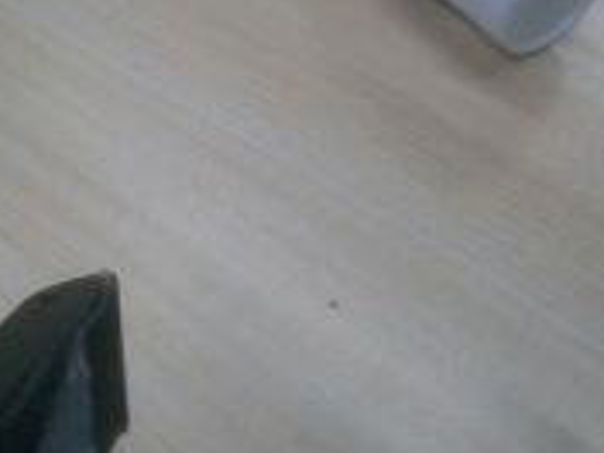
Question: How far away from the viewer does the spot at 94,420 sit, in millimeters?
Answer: 86mm

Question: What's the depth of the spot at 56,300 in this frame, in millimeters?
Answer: 88mm

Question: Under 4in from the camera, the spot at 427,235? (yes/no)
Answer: No

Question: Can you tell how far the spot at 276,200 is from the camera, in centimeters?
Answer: 15.0cm

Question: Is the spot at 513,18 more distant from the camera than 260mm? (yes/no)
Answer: No

